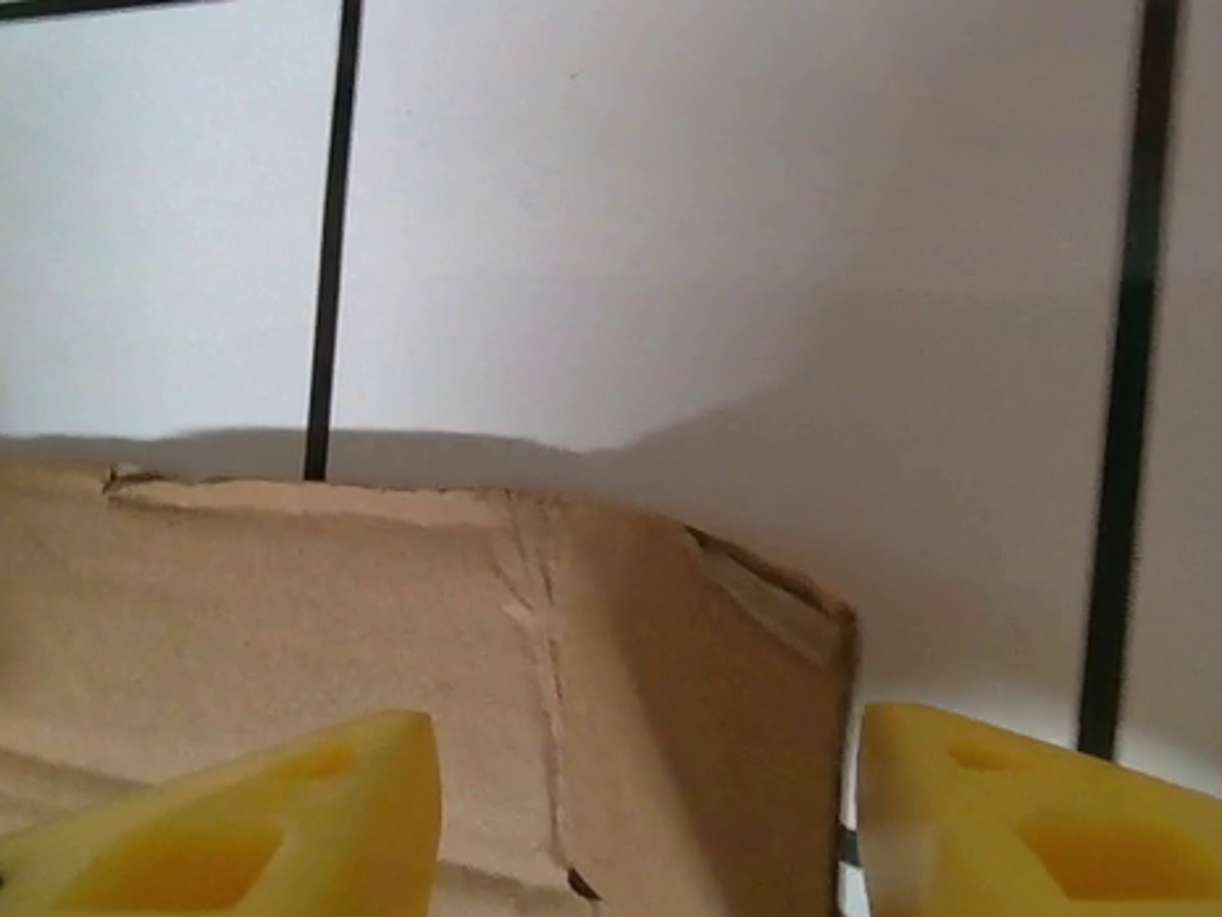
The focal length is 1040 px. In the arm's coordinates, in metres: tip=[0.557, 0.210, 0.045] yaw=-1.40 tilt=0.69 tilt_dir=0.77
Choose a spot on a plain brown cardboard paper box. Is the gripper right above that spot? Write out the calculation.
Plain brown cardboard paper box: at (634, 684)
Where the gripper would land: (737, 706)
Error right in the image ≈ -0.013 m
Error up in the image ≈ 0.001 m
Image right, in the arm's axes = (cos(yaw), sin(yaw)) = (cos(-1.40), sin(-1.40)) = (0.170, -0.985)
Image up, in the arm's axes = (-sin(yaw), cos(yaw)) = (0.985, 0.170)
Move = error right · image right + error up · image up = -0.013 · (0.170, -0.985) + 0.001 · (0.985, 0.170) = (-0.001, 0.013) m
Goal = tip + move = (0.557, 0.210) + (-0.001, 0.013) = (0.556, 0.223) m
Distance to move = √((-0.001)² + 0.013²) = 0.013 m
Lined up (within 0.02 m)? 0.013 < 0.02, so yes
